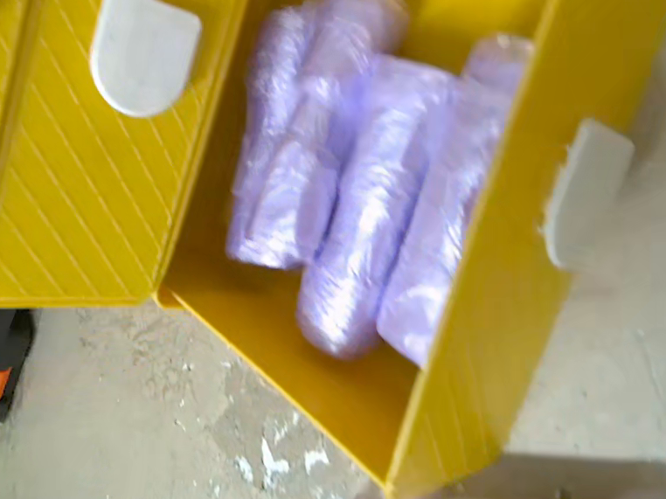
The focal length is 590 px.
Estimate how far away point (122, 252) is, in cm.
23.4
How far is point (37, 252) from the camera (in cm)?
21.3
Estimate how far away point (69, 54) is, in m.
0.196
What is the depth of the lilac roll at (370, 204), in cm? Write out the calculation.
Actual size ≈ 10.6 cm
Endpoints: (326, 351), (414, 63)
Size in pixels = sqrt((414 - 326)^2 + (351 - 63)^2) = 301 px
Depth = focal length * actual size / size in pixels = 590 * 10.6 / 301 = 20.8 cm
